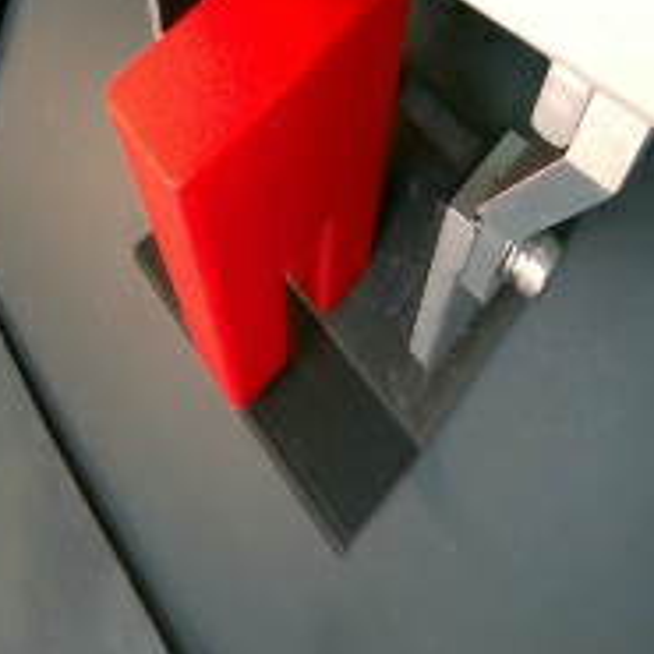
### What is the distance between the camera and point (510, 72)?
183 mm from the camera.

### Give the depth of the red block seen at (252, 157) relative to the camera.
The red block seen at (252, 157) sits about 105 mm away.

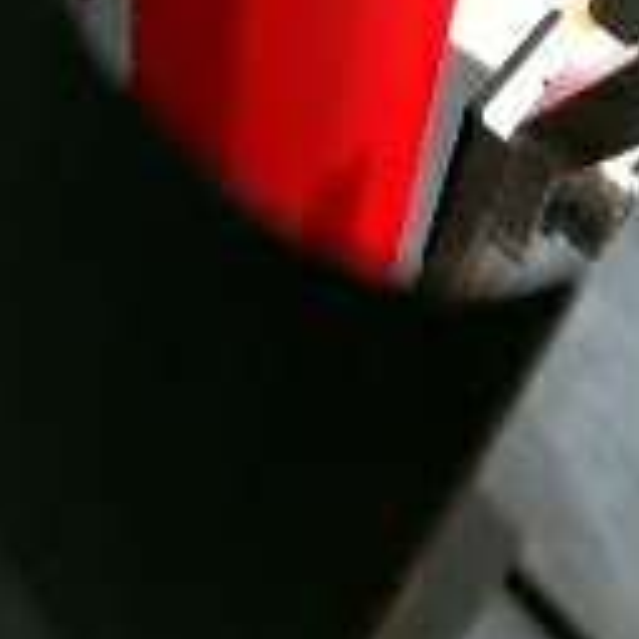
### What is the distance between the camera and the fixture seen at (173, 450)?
113 mm from the camera.

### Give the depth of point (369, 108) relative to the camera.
Point (369, 108) sits about 147 mm away.

